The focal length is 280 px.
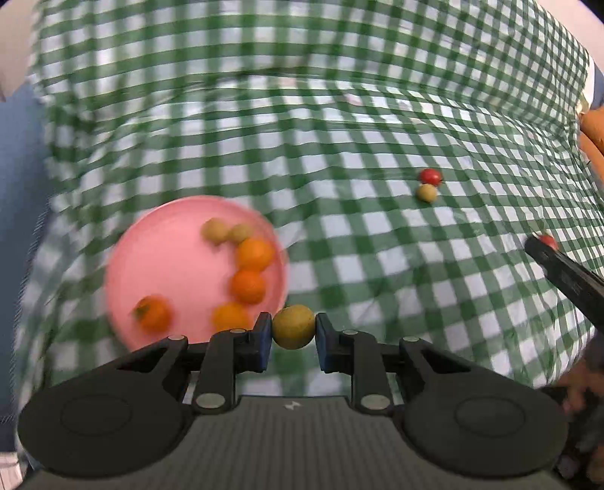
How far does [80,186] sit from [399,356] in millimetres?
465

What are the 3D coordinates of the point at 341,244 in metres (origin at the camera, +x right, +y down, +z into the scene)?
(0.056, -0.009, 0.335)

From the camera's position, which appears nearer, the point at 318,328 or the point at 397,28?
the point at 318,328

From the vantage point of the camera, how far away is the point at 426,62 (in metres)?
0.493

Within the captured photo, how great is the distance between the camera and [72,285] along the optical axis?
0.255 meters

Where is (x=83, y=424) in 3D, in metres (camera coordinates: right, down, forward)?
(-0.047, 0.038, 0.040)

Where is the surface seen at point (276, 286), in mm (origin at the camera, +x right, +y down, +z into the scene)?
(-19, 35, 283)

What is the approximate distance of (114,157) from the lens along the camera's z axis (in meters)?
0.360

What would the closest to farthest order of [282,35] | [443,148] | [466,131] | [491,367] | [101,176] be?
[491,367], [101,176], [282,35], [443,148], [466,131]

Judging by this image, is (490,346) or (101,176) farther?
(101,176)

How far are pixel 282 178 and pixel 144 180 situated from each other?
0.658ft

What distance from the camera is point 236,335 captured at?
0.323ft

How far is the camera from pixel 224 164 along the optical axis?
386 millimetres

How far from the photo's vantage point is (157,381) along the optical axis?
63 millimetres

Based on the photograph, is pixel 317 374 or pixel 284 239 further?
pixel 284 239

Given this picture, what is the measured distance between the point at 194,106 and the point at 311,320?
18.11 inches

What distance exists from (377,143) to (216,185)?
274 millimetres

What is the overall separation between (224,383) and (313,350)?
218 millimetres

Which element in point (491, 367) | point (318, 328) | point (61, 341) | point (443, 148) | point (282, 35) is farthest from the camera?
point (443, 148)

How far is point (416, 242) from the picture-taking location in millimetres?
348

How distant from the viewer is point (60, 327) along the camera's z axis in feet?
0.740

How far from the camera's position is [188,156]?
1.266ft

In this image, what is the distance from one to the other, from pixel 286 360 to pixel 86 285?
0.802 feet
